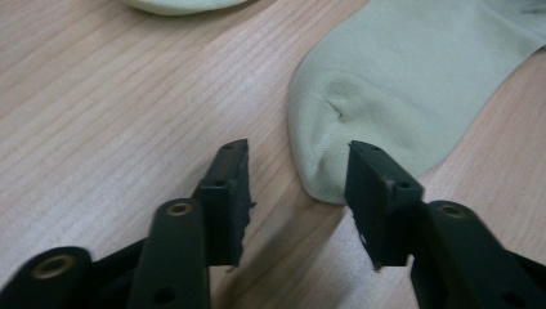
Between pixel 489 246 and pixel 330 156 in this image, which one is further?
pixel 330 156

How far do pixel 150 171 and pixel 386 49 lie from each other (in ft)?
0.406

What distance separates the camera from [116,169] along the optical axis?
10.7 cm

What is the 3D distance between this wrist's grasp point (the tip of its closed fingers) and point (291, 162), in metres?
0.005

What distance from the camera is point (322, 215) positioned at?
10.9cm

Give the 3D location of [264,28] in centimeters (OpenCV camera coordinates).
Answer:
(-0.4, -6.1, 13.6)

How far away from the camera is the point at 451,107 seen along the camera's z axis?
130 millimetres

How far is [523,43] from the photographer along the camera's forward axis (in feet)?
0.479

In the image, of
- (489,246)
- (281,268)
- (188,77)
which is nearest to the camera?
(489,246)

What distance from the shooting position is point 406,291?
0.339ft

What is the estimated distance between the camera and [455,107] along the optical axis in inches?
5.15

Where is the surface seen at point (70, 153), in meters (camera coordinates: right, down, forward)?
(-0.078, 0.000, 0.107)

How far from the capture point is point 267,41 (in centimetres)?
13.3

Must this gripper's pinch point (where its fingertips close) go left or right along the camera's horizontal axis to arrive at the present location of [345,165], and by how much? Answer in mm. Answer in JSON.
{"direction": "right", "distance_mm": 20}

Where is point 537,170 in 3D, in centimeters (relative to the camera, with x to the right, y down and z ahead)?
(12.0, 0.7, 12.6)

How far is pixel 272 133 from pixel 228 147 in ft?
0.096

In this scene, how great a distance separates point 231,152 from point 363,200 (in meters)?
0.043

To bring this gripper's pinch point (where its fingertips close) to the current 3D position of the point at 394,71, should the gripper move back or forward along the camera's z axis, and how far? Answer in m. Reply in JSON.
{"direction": "forward", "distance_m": 0.021}

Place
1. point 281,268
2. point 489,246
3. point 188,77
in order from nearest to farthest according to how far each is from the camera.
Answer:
point 489,246
point 281,268
point 188,77

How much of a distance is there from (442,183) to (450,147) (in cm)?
1.7

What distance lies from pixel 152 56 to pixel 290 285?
112 millimetres

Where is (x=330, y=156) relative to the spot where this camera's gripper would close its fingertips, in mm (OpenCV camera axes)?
(14, -7, 3)

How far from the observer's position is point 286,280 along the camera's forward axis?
0.330 feet

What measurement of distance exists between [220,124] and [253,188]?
31 millimetres

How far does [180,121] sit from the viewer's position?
11.6 centimetres

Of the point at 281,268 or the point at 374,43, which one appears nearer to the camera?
the point at 281,268

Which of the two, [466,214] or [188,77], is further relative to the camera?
[188,77]
